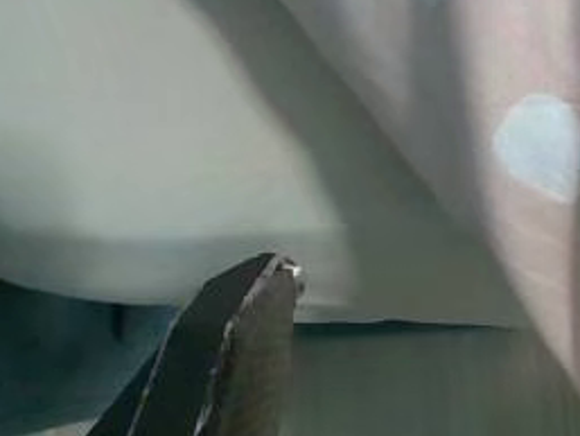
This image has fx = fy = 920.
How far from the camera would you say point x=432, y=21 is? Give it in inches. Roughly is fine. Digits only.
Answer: 9
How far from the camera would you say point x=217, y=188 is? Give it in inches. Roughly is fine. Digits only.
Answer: 15
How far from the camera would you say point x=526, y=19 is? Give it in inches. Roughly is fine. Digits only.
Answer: 8
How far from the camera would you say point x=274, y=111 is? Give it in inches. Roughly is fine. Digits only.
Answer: 14
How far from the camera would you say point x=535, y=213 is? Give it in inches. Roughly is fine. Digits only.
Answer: 8
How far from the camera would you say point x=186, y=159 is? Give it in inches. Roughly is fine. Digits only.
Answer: 15
